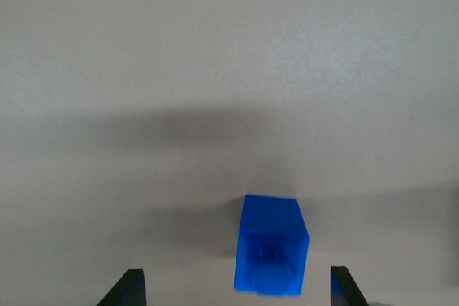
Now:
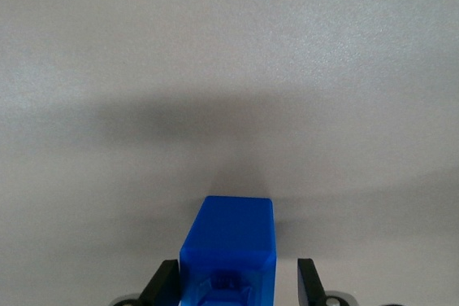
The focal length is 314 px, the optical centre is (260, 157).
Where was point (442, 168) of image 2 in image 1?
[432, 181]
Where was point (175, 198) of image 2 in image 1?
[217, 193]
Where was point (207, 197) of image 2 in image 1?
[245, 195]
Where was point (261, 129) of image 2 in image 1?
[292, 142]
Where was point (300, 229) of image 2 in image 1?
[316, 224]
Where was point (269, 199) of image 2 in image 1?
[295, 200]
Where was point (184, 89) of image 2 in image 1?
[233, 106]
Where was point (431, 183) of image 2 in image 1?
[423, 193]
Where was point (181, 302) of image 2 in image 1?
[236, 269]
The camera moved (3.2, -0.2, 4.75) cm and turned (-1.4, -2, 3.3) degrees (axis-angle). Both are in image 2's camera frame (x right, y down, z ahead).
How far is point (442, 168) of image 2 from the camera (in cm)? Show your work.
In image 1: (432, 181)
Lens distortion: small
Corrected for the turn = (432, 181) rotated by (1.4, 2, -3.3) degrees = (447, 163)
Shift in x = 447 - 442 = 5 px, too small to triangulate
Estimated depth: about 20.4 cm
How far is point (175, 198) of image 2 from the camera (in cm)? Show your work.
In image 1: (217, 193)
Lens distortion: small
Corrected for the turn = (217, 193) rotated by (1.4, 2, -3.3) degrees = (230, 187)
Shift in x = 230 - 175 = 55 px
Pixels from centre = 230 - 260 = -30 px
Depth = (focal length * move right - pixels from centre * move ahead) / shift = (314 * 3.2 - (-30) * 4.75) / 55 = (1004.8 - (-142.5)) / 55 = 1147.3 / 55 = 20.9 cm
